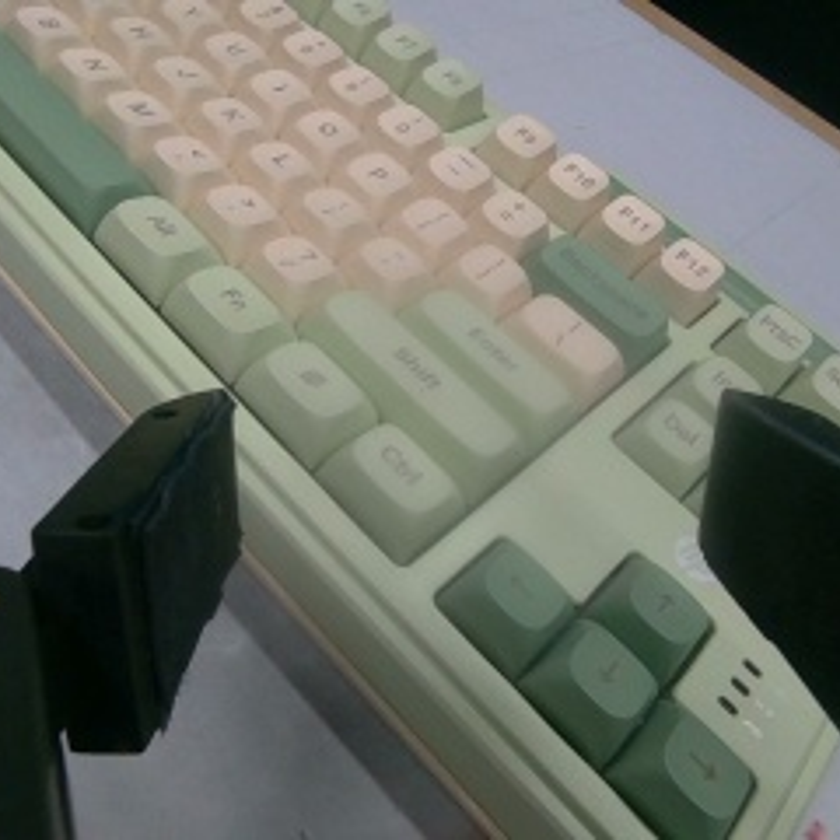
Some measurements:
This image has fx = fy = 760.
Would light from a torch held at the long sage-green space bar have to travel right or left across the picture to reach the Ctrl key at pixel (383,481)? Right
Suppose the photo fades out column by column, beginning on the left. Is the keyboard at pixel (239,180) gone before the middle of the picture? Yes
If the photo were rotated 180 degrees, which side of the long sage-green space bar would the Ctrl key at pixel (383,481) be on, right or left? Left
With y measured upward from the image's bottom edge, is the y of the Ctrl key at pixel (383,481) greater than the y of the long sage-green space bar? No
